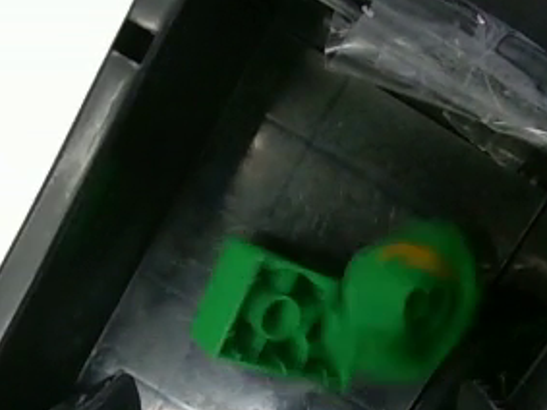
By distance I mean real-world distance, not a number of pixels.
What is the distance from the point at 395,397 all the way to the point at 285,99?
98 mm

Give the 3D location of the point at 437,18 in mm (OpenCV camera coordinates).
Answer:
(31, -35, 148)

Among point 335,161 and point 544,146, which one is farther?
point 335,161

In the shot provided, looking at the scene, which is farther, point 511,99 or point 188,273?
point 188,273

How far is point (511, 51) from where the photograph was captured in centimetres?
14.7

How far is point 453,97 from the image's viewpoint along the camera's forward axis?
0.149 m

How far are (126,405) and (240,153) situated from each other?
10.9 cm

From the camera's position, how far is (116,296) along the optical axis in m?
0.238

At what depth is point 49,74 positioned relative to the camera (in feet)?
0.810

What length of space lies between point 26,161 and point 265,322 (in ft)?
0.318

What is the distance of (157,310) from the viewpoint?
0.244 meters

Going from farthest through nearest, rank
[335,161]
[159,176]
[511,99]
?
1. [335,161]
2. [159,176]
3. [511,99]

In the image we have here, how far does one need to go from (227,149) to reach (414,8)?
10.0cm

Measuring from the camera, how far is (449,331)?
20.3 cm

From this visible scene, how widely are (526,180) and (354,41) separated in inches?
3.92

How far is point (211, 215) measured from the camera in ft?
0.786

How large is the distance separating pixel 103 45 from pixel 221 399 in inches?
4.59

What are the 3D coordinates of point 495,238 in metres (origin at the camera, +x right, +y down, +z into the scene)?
(0.068, 0.010, 0.228)

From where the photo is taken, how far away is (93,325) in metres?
0.231

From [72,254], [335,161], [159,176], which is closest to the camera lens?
[72,254]

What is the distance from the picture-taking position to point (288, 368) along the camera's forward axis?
0.211 m

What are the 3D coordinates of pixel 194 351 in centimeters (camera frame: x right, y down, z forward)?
(-2.5, 4.7, 24.3)

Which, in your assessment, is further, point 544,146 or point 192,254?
point 192,254
